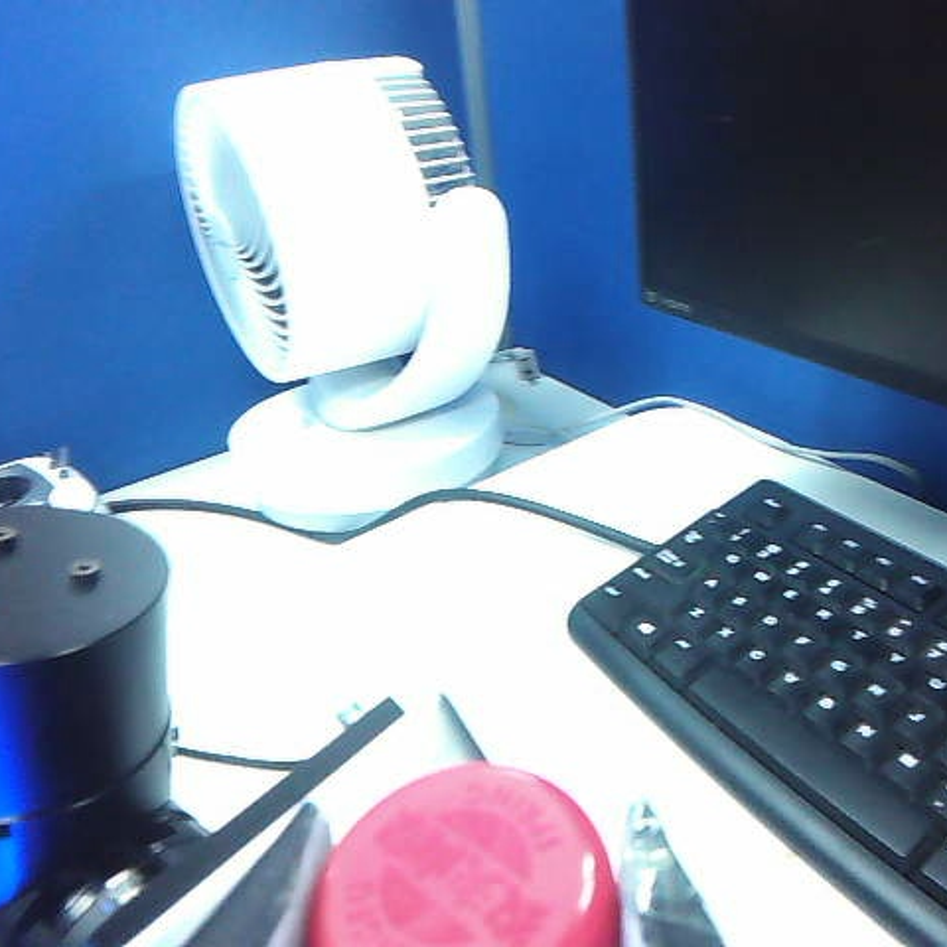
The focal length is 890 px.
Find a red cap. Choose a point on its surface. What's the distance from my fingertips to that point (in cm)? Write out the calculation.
Where the fingertips would meet: at (474, 820), depth ≈ 9.6 cm
Red cap: at (478, 857), depth ≈ 8.5 cm
Forward = object depth − fingertip depth = 8.5 − 9.6 = -1.1 cm
Right of the fingertips ≈ 0.1 cm
Down from the fingertips ≈ -0.1 cm
Straight-line distance = √(forward² + right² + down²) = √((-1.1)² + 0.1² + (-0.1)²) = 1.1 cm
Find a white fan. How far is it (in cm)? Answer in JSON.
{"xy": [346, 231], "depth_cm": 53.9}
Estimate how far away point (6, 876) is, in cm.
19.0
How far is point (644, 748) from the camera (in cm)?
38.9
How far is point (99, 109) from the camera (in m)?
0.622
